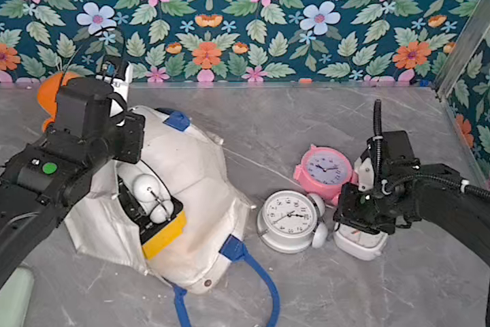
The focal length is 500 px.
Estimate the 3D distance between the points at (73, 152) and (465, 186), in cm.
47.7
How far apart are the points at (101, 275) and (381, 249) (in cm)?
52.2
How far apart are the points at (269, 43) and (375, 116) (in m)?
0.440
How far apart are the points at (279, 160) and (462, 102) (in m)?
0.493
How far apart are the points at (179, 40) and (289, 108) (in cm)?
31.0
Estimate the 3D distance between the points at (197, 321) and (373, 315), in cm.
31.3
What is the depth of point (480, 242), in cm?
55.4
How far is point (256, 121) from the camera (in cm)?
116.5
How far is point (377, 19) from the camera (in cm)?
112.2
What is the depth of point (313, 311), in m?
0.886
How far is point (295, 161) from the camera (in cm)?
107.9
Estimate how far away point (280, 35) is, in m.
1.159
